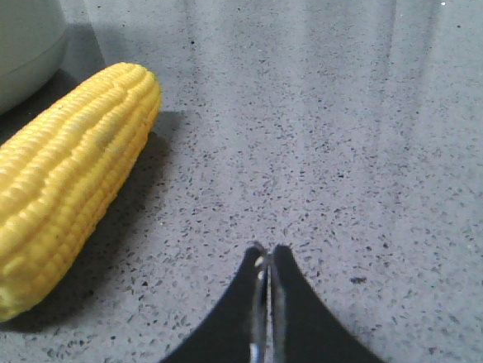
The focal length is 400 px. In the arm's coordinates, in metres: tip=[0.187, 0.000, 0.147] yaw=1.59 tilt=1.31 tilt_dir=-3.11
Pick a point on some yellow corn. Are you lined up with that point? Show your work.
Yellow corn: at (67, 164)
Spot straight below the gripper: (276, 349)
Offset right in the image ≈ -0.077 m
Offset up in the image ≈ 0.053 m
Image right, in the arm's axes = (cos(yaw), sin(yaw)) = (cos(1.59), sin(1.59)) = (-0.019, 1.000)
Image up, in the arm's axes = (-sin(yaw), cos(yaw)) = (-1.000, -0.019)
Move = offset right * image right + offset up * image up = -0.077 * (-0.019, 1.000) + 0.053 * (-1.000, -0.019) = (-0.052, -0.078) m
Target = tip + move = (0.187, 0.000) + (-0.052, -0.078) = (0.135, -0.078) m
Distance to move = sqrt((-0.052)^2 + (-0.078)^2) = 0.094 m
Lined up (within 0.02 m)? 0.094 >= 0.02, so no
